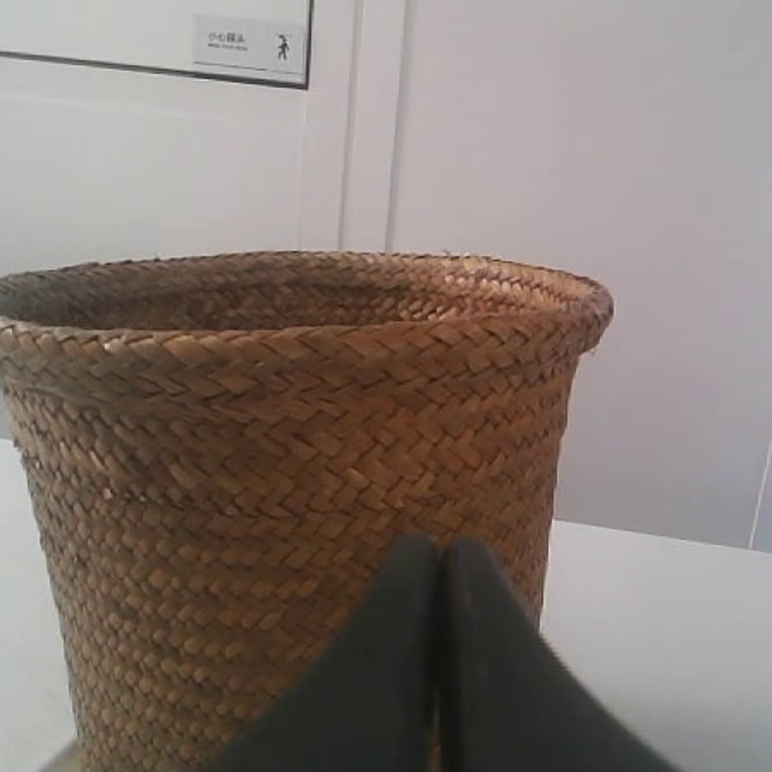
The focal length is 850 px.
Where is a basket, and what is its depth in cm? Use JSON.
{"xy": [272, 497], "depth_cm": 26.0}
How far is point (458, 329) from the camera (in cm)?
25.0
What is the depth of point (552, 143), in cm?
94.3
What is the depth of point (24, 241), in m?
1.09
